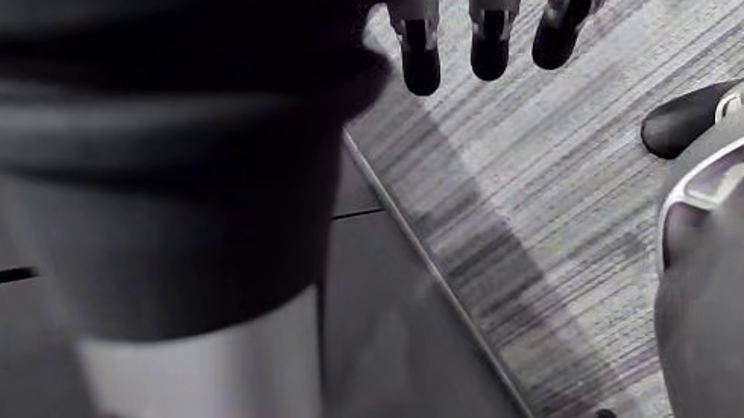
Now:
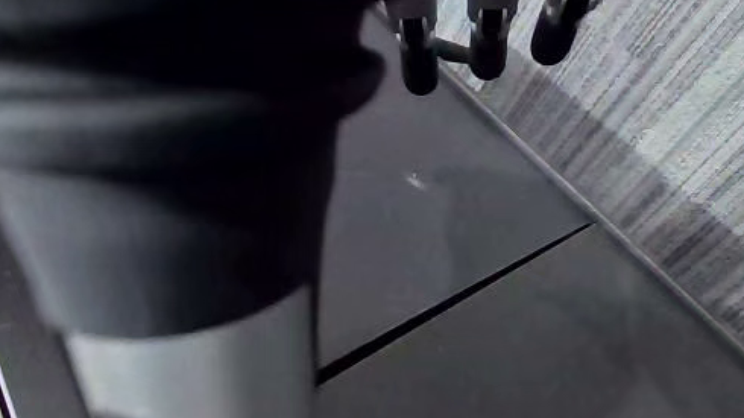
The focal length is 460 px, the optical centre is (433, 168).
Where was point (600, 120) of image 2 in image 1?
[437, 123]
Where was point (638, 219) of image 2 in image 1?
[450, 221]
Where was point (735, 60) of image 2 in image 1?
[552, 96]
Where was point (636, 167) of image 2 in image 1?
[458, 174]
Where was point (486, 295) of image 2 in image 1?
hidden
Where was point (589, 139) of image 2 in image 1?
[424, 138]
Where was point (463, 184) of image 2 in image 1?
hidden
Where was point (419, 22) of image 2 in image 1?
on the gripper
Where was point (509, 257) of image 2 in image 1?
hidden
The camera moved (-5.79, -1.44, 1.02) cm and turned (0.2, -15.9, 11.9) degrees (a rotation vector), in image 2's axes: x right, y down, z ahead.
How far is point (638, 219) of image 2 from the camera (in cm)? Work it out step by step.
Same point in image 1: (450, 221)
Lens distortion: small
Corrected for the turn = (450, 221) rotated by (-0.2, 15.9, -11.9) degrees = (593, 207)
Disparity in x = 593 - 638 = -45 px
Pixels from centre = 593 - 433 = 160 px
Depth = (focal length * move right - pixels from centre * move ahead) / disparity = (460 * (-5.79) - 160 * 1.02) / (-45) = (-2663.4 - 163.2) / (-45) = -2826.6 / (-45) = 62.8 cm
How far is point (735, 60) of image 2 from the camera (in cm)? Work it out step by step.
Same point in image 1: (552, 96)
Lens distortion: small
Corrected for the turn = (552, 96) rotated by (-0.2, 15.9, -11.9) degrees = (681, 49)
Disparity in x = 681 - 735 = -54 px
Pixels from centre = 681 - 433 = 248 px
Depth = (focal length * move right - pixels from centre * move ahead) / disparity = (460 * (-5.79) - 248 * 1.02) / (-54) = (-2663.4 - 252.96) / (-54) = -2916.36 / (-54) = 54.0 cm
